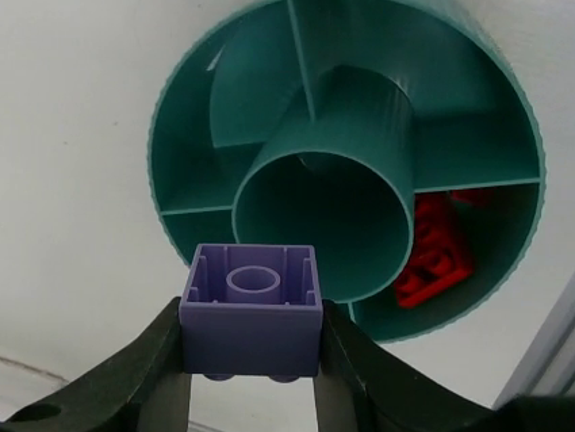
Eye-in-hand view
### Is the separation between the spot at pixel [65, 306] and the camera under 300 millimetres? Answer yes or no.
No

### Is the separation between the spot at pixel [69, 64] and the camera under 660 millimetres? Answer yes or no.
Yes

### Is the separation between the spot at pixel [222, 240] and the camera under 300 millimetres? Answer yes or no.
Yes

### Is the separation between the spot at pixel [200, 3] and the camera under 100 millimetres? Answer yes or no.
No

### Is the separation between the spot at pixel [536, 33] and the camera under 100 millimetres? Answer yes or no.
No

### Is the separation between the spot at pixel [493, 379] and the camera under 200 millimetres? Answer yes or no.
No

